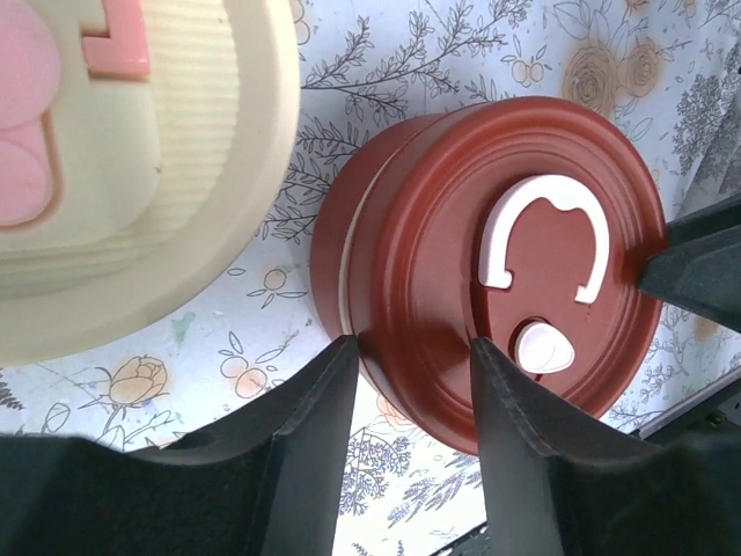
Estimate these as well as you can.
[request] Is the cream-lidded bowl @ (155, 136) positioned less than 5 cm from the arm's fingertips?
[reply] no
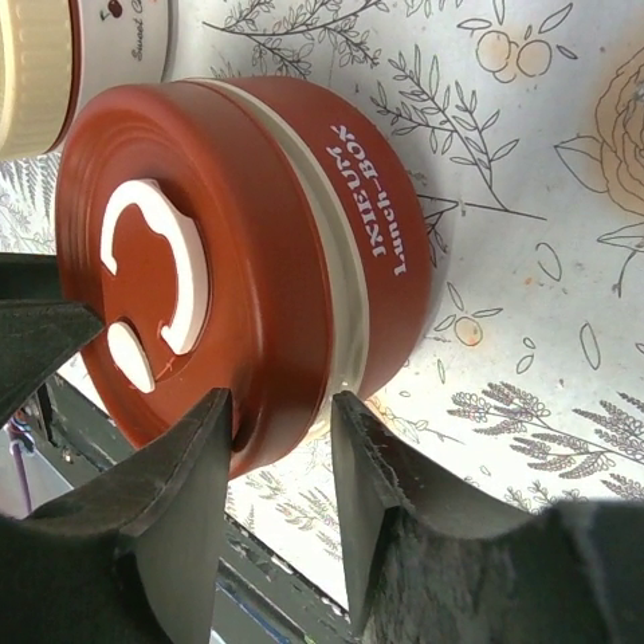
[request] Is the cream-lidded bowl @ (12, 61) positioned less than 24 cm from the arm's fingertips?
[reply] yes
